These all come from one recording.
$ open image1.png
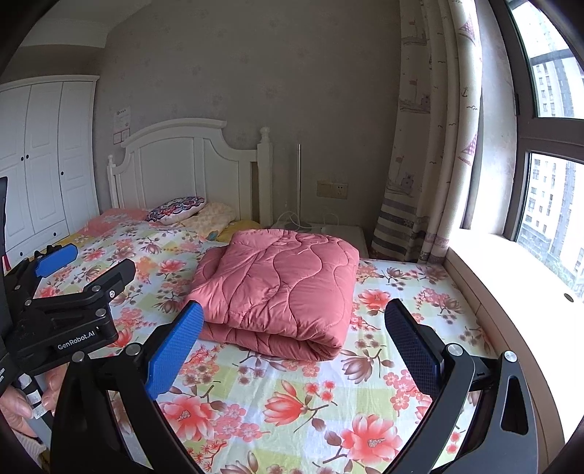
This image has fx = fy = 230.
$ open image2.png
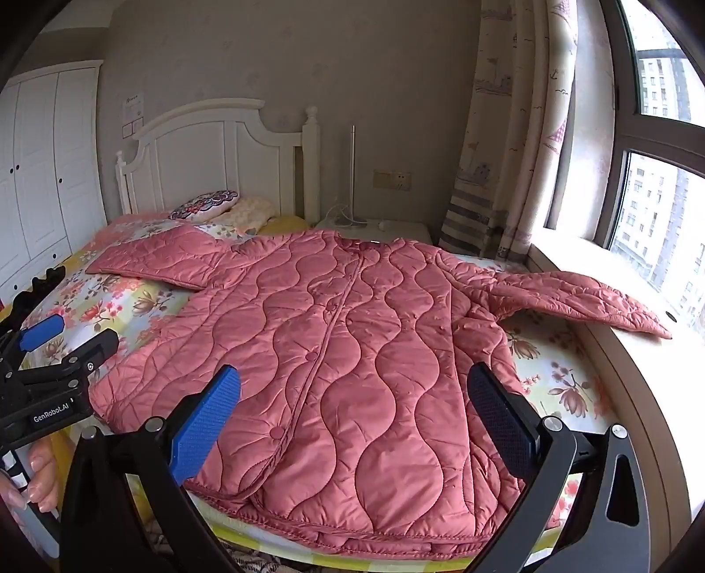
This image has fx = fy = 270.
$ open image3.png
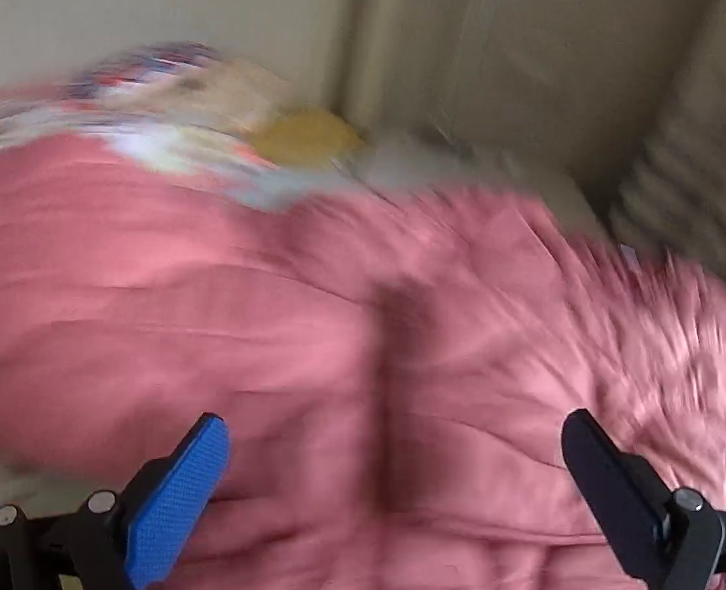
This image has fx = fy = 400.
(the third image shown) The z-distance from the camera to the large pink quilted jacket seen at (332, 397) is 15.9 cm.
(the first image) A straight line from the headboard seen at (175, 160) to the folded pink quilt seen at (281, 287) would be 143.6 cm long.
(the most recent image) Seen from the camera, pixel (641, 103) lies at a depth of 79.0 cm.
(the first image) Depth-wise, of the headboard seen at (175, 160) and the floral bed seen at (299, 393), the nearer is the floral bed.
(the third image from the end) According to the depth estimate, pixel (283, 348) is 30.3 cm from the camera.
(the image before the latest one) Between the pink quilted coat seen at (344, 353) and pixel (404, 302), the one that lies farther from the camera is pixel (404, 302).
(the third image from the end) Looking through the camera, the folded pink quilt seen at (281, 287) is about 30.9 cm away.
